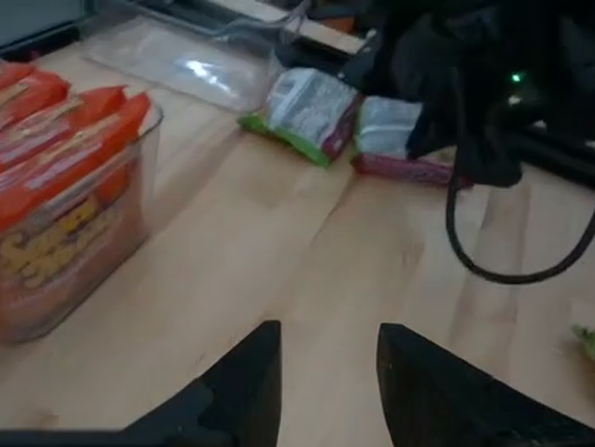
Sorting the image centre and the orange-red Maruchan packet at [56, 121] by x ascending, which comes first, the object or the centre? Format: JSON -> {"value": "the object"}
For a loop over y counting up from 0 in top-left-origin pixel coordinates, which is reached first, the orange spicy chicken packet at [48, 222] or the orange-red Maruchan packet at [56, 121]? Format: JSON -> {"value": "the orange-red Maruchan packet"}
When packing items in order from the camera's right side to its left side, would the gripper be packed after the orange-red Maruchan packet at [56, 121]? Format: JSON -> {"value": "no"}
